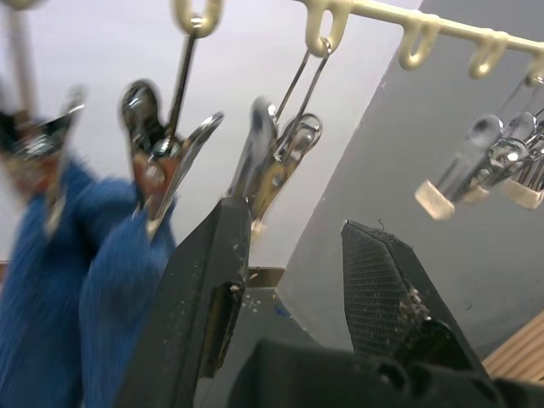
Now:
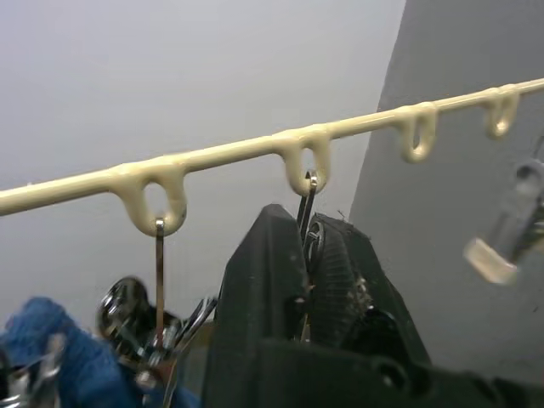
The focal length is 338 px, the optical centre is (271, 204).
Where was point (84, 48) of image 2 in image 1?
out of view
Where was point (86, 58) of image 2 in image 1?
out of view
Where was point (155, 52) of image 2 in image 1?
out of view
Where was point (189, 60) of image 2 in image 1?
out of view
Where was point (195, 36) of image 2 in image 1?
out of view
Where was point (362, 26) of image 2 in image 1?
out of view
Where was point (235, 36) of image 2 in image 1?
out of view
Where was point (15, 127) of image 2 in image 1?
out of view
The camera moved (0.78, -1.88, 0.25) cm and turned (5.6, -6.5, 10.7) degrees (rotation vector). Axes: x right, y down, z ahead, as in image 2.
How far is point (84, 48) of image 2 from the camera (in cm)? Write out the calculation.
Same point in image 1: out of view, so can't triangulate
Depth: about 48.6 cm
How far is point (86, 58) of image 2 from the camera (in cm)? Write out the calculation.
Same point in image 1: out of view, so can't triangulate
Depth: about 49.2 cm
